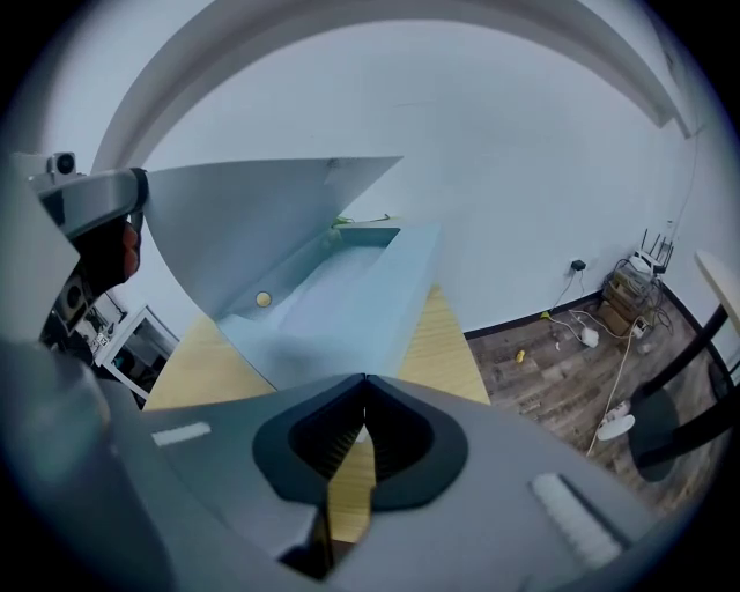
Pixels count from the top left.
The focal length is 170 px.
<question>Estimate the true distance between the spot at pixel (453, 346) and the spot at pixel (454, 288).</question>
<answer>54.0 cm</answer>
<question>Report the depth value at the spot at pixel (454, 288).</question>
<answer>67.0 cm</answer>
<question>Check if the spot at pixel (387, 184) is closer to camera than the spot at pixel (453, 260).</question>
<answer>yep</answer>
<question>Let me know the depth of the spot at pixel (453, 346).</question>
<answer>19.8 cm</answer>
<question>From the camera, how far is the spot at pixel (279, 156)?</question>
<answer>38.6 cm</answer>
